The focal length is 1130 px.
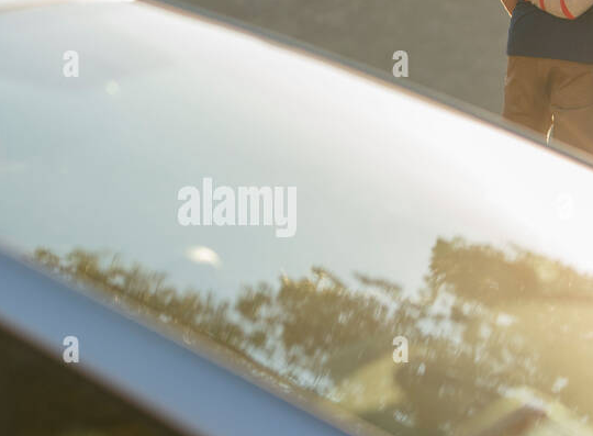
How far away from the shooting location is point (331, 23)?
22.2 metres

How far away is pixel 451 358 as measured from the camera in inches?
56.0

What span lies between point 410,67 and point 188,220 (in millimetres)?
19157

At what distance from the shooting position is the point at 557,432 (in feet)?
4.49

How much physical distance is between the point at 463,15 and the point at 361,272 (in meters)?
21.6

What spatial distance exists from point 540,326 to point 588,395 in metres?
0.12

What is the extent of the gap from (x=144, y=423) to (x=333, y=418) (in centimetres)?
20

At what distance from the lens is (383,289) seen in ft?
4.90

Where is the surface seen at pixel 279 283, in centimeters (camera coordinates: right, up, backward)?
(-2, -8, -142)

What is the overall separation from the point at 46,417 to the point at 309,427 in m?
0.27

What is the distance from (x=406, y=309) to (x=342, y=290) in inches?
3.4

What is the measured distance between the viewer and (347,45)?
21.2m

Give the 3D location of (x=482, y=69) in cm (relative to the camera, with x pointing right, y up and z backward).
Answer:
(326, 260, -2023)

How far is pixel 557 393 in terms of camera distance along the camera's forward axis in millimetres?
1419

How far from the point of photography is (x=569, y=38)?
3.73 metres

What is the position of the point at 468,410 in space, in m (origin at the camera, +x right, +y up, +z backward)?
(0.21, -0.23, -1.36)

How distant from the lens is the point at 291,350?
1.32m

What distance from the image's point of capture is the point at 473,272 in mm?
1560
